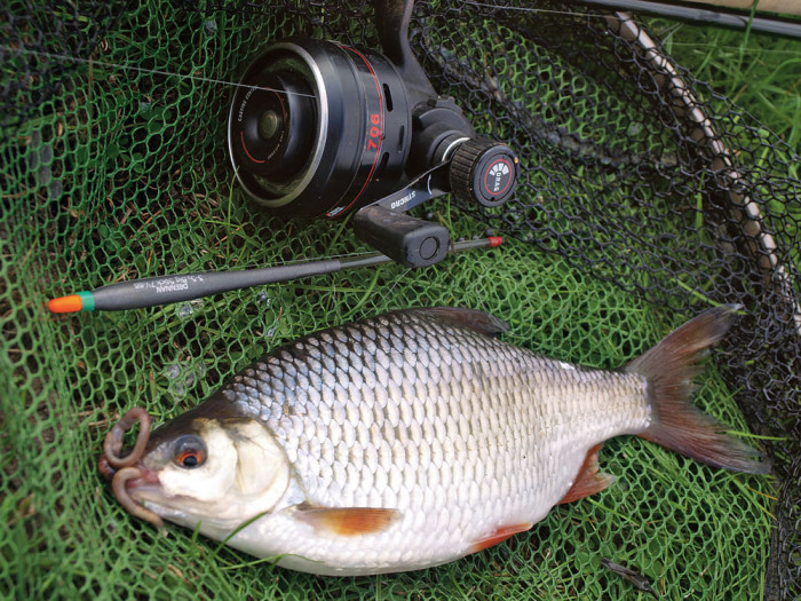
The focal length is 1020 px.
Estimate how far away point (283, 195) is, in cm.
42.0
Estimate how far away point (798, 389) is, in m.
0.511
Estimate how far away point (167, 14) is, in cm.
43.1
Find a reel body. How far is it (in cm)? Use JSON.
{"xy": [319, 127], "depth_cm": 40.0}
